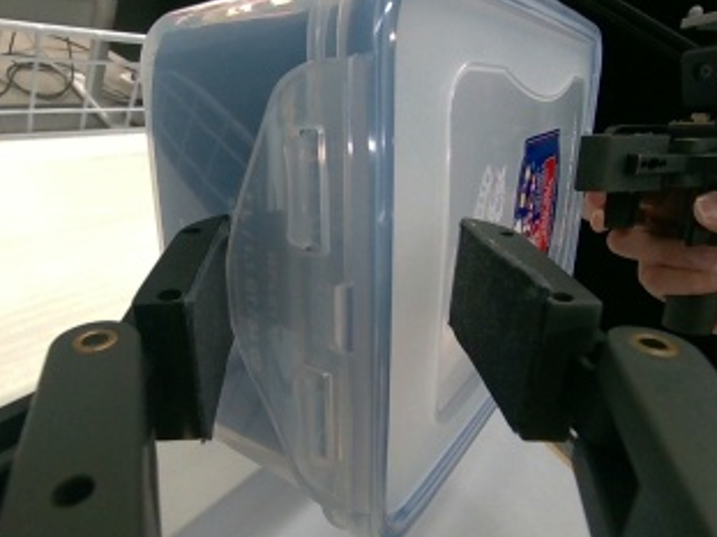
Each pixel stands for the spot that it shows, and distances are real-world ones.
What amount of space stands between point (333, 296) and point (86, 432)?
58mm

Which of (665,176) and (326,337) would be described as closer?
(326,337)

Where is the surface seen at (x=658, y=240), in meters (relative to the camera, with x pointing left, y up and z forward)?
(-0.156, 0.014, 0.276)

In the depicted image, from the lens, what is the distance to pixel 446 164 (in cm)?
14.0

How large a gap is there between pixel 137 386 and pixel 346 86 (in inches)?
2.52

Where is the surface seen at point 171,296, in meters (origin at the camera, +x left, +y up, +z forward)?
(0.031, -0.005, 0.080)

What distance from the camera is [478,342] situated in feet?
0.349

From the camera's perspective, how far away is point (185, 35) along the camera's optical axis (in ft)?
0.381

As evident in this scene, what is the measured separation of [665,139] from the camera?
0.223 meters

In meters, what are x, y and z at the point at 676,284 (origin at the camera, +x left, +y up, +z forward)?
(-0.167, -0.009, 0.280)

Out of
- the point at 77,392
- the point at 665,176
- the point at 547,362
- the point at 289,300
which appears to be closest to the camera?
the point at 77,392

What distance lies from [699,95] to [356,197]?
26.8cm

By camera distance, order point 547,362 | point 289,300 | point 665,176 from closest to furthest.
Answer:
point 547,362, point 289,300, point 665,176

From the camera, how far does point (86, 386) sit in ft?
0.203

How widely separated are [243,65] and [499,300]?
2.89 inches

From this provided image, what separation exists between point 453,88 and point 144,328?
0.100 metres

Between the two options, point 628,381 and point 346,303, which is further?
point 346,303

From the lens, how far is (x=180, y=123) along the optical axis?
127mm

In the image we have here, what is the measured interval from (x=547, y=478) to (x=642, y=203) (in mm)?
364

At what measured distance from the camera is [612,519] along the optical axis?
0.232 feet

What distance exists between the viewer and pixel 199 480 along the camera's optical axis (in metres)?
0.341

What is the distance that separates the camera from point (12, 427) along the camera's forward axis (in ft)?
0.220

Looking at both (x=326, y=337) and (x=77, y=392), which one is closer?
(x=77, y=392)
